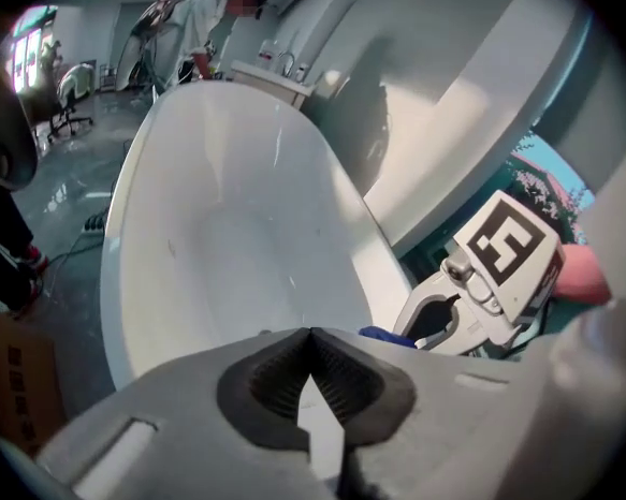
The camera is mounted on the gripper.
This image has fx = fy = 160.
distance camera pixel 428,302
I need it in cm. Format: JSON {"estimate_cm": 15.6}
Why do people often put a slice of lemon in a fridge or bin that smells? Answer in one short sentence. Lemon's fresh scent helps mask unpleasant smells.
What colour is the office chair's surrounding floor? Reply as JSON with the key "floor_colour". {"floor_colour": "grey"}
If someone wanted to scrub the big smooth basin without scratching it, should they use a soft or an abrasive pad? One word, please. Soft
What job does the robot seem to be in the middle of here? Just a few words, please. Possibly cleaning a bathtub
